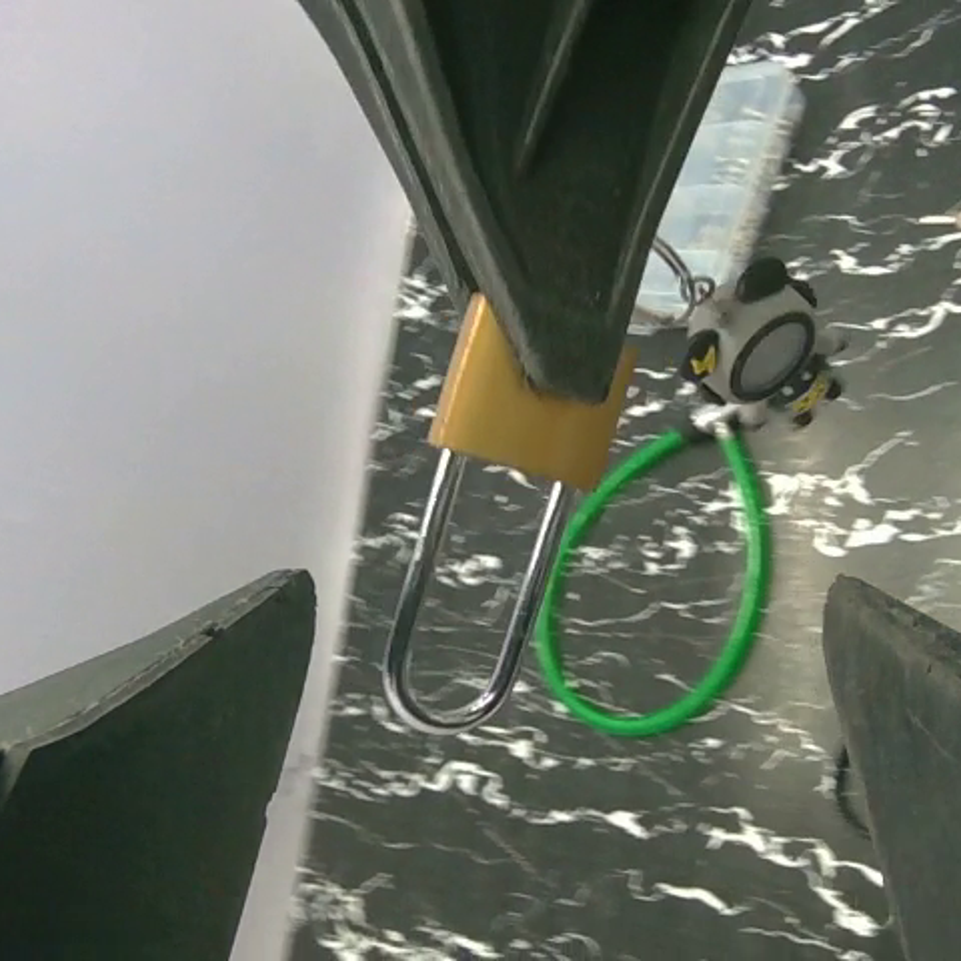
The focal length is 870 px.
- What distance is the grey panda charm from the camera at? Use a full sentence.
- The camera sees the grey panda charm at a depth of 174 mm.
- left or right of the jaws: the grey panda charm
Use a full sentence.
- Horizontally, the grey panda charm is offset from the gripper to the right.
